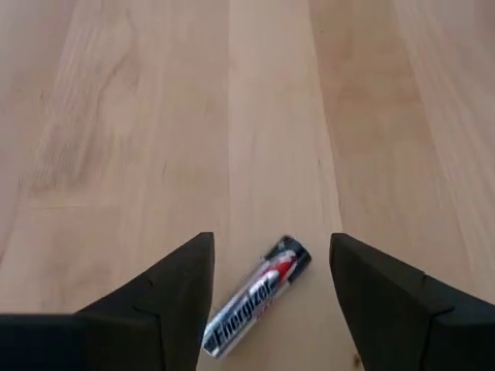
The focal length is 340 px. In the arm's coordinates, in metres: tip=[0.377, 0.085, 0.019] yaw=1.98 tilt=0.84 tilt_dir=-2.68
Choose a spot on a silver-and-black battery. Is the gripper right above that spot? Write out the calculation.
Silver-and-black battery: pixel (256, 297)
Spot straight below the gripper: (277, 260)
Offset right in the image ≈ -0.008 m
Offset up in the image ≈ -0.013 m
Image right, in the arm's axes = (cos(yaw), sin(yaw)) = (cos(1.98), sin(1.98)) = (-0.398, 0.917)
Image up, in the arm's axes = (-sin(yaw), cos(yaw)) = (-0.917, -0.398)
Move = offset right × image right + offset up × image up = -0.008 × (-0.398, 0.917) + (-0.013) × (-0.917, -0.398) = (0.015, -0.002) m
Target = tip + move = (0.377, 0.085) + (0.015, -0.002) = (0.392, 0.083) m
Length of the move = √(0.015² + (-0.002)²) = 0.015 m
Lined up (within 0.02 m)? 0.015 < 0.02, so yes
